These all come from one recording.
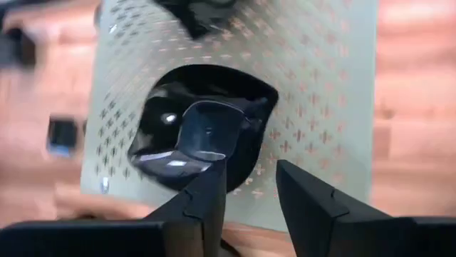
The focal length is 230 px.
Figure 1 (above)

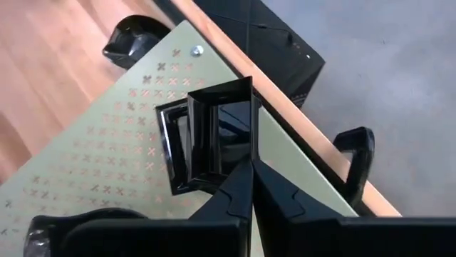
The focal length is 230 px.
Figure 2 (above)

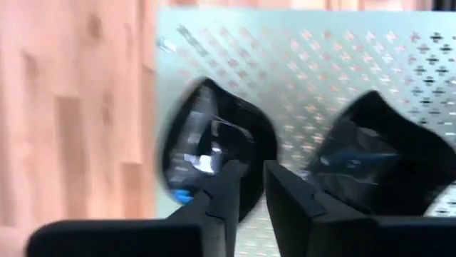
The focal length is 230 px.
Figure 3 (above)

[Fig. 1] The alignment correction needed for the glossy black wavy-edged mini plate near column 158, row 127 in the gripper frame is 6.2 cm to the left and 0.1 cm up.
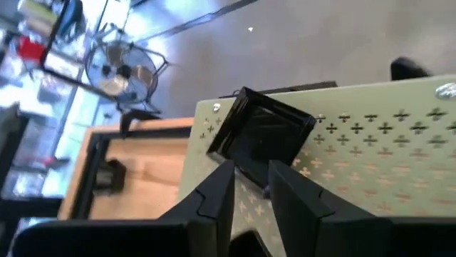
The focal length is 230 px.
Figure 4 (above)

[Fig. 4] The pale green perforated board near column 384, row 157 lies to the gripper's right.
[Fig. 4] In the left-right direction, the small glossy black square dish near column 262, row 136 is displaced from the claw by 1.1 cm to the right.
